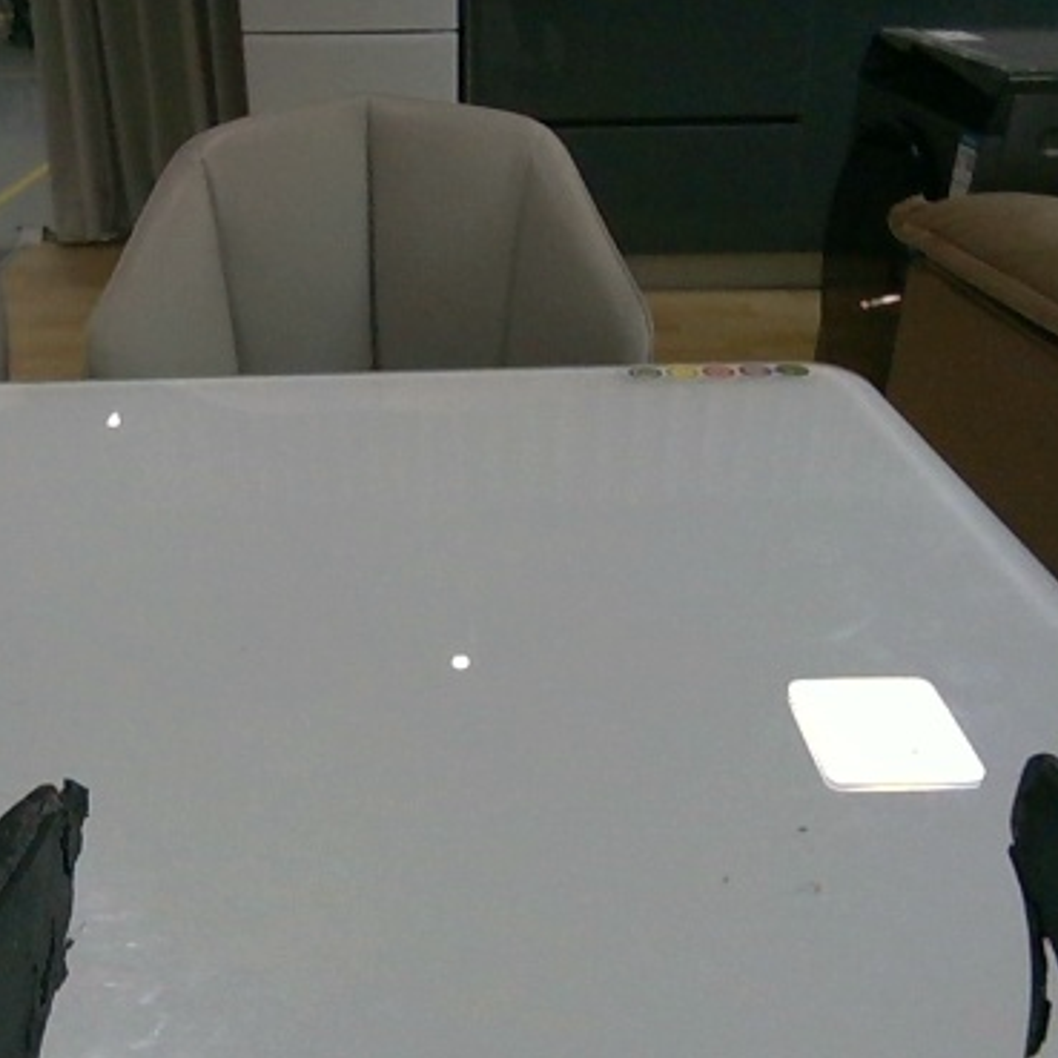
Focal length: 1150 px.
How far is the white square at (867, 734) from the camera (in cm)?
52.5
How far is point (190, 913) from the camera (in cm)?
42.5
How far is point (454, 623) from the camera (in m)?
0.59
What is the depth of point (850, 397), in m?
0.83
